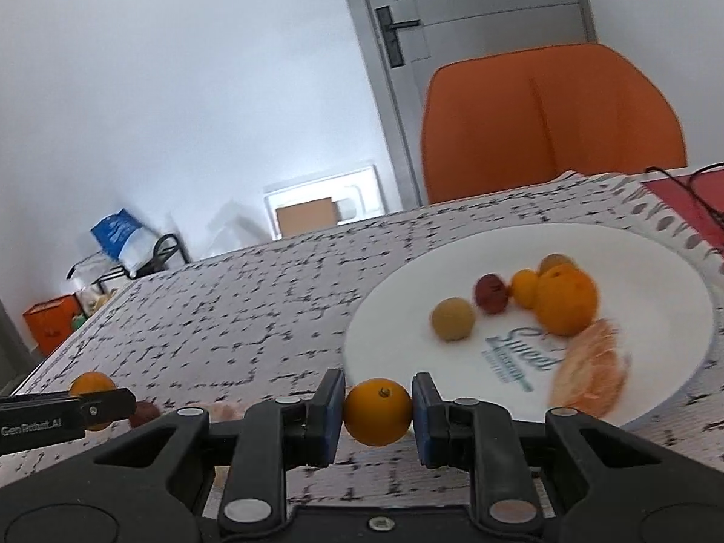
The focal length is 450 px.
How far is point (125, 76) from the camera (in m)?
1.600
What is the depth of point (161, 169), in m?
1.780
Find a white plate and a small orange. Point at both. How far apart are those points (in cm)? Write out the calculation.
White plate: at (659, 302), depth ≈ 22.4 cm
Small orange: at (376, 412), depth ≈ 11.4 cm
Gap in the image plane ≈ 16.1 cm
Depth gap = 22.4 - 11.4 = 11.0 cm
Straight-line distance = √(gap in the image plane² + depth gap²) = √(16.1² + 11.0²) = 19.5 cm
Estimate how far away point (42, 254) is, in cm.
200.5
